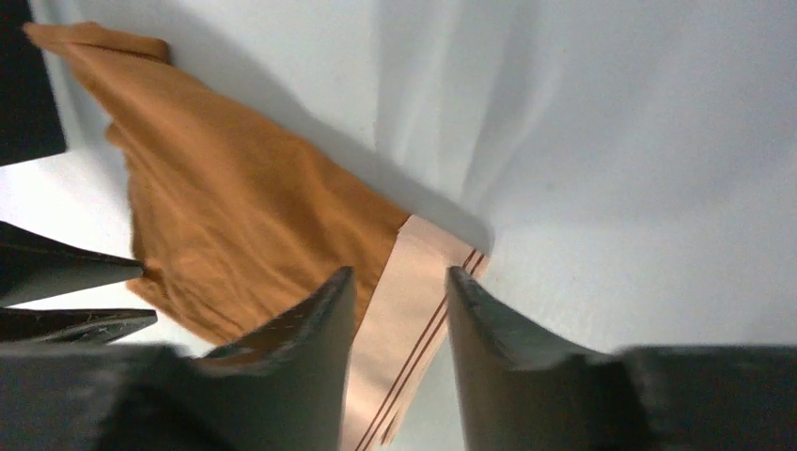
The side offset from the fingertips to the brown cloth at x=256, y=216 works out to 6.5 centimetres to the left.
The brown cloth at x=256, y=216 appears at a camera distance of 18.1 centimetres.
